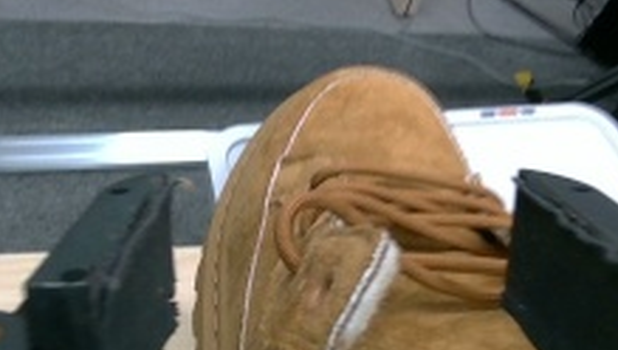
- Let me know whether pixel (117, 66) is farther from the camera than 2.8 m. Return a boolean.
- false
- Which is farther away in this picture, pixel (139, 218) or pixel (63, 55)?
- Pixel (63, 55) is farther.
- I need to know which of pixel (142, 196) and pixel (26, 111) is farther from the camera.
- Pixel (26, 111) is the farther one.
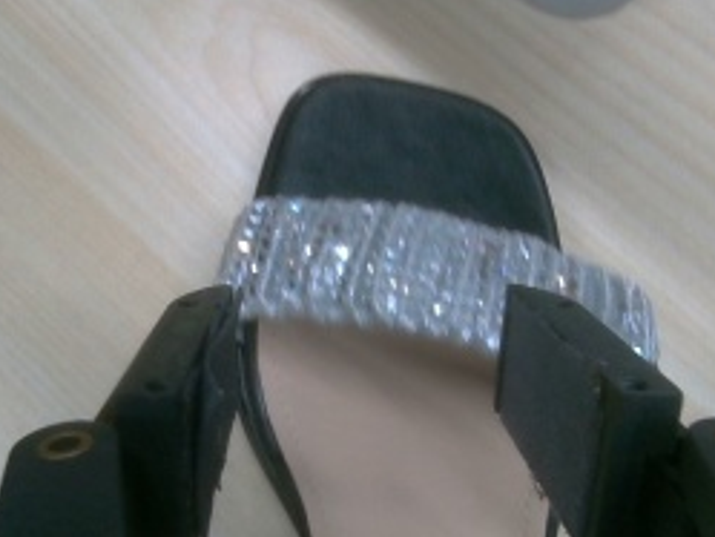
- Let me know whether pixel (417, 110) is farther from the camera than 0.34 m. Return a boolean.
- false
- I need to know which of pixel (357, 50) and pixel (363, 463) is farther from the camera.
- Pixel (357, 50) is the farther one.
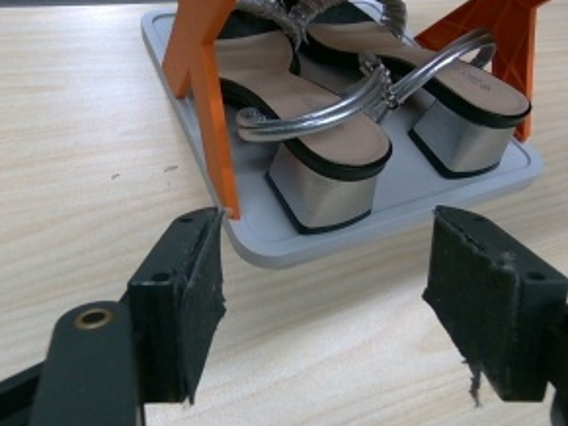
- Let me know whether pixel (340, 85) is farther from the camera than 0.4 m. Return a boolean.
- false
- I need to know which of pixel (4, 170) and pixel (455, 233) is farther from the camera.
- Pixel (4, 170) is the farther one.
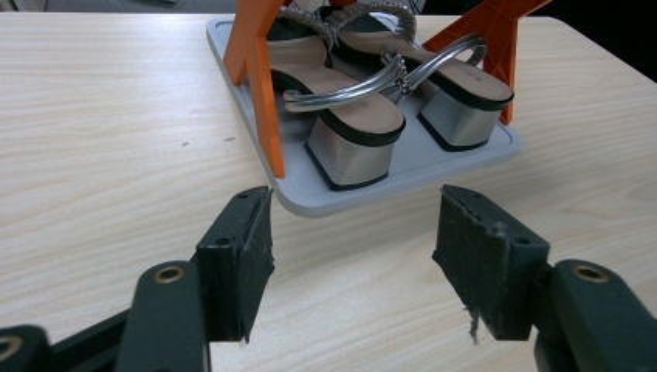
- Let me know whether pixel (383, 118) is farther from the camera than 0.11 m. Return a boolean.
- true
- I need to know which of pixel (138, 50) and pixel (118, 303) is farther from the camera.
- Pixel (138, 50) is the farther one.
